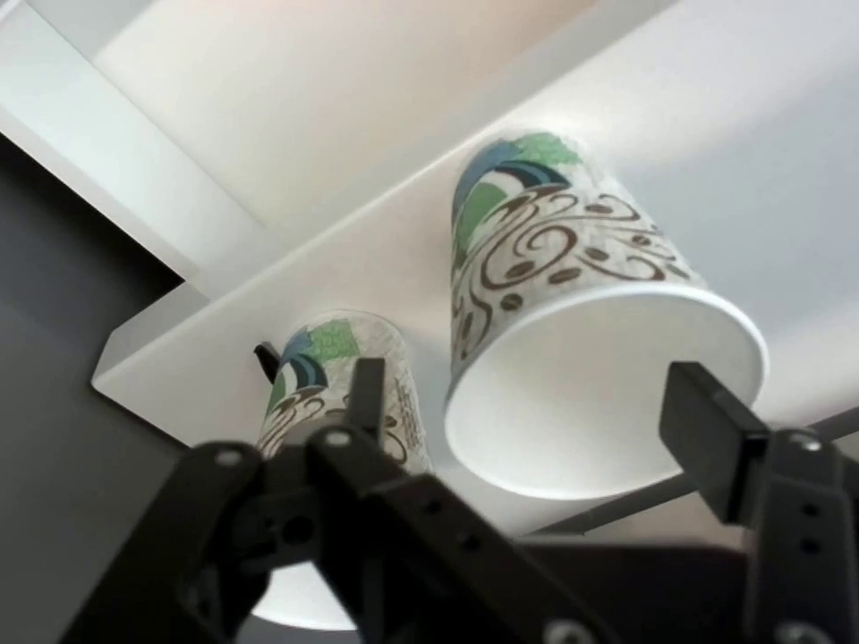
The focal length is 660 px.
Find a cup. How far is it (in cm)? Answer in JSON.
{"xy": [582, 305], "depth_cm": 15.7}
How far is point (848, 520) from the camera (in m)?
0.092
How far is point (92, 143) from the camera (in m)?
0.340
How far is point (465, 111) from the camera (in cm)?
26.8
